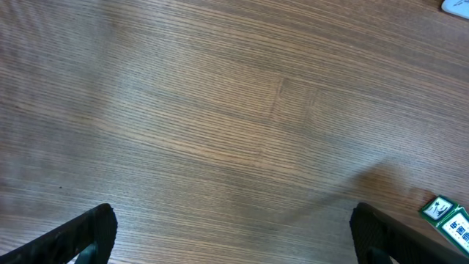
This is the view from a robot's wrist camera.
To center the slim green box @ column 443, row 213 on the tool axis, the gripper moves 22.8 cm right and 11.9 cm down.
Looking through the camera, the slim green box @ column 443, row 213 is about 25.6 cm away.
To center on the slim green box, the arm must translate right.
